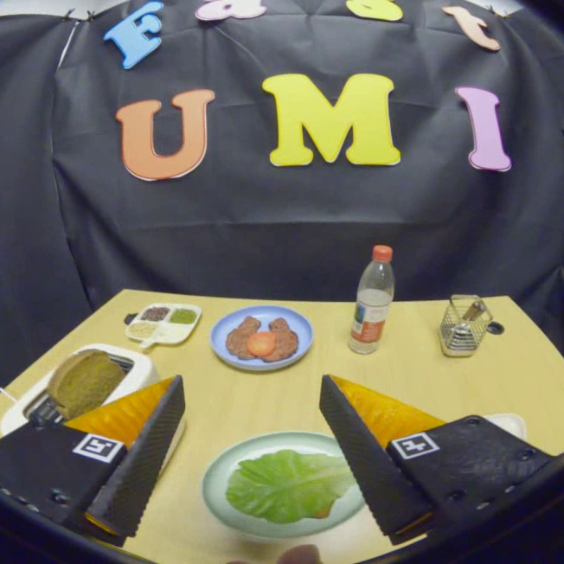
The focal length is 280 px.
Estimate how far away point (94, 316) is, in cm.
65.4
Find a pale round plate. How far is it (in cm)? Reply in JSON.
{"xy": [302, 441], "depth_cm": 28.5}
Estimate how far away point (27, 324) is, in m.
0.68
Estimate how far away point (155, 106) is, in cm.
70.8
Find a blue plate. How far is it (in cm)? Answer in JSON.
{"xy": [264, 311], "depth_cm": 62.3}
